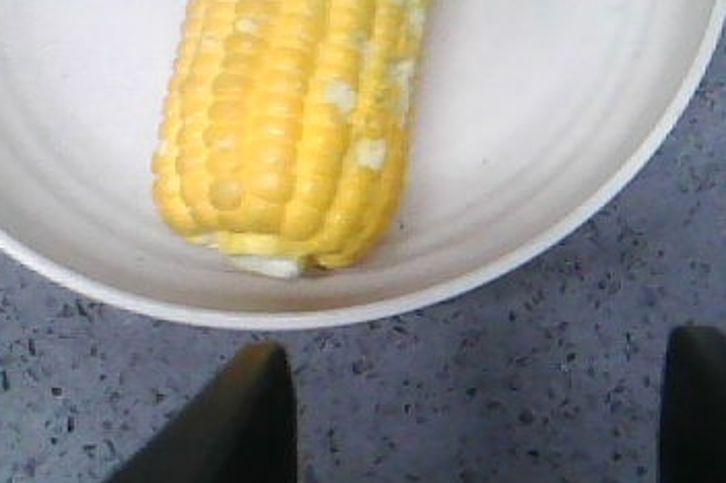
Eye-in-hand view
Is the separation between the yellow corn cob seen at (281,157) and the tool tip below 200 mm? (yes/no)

yes

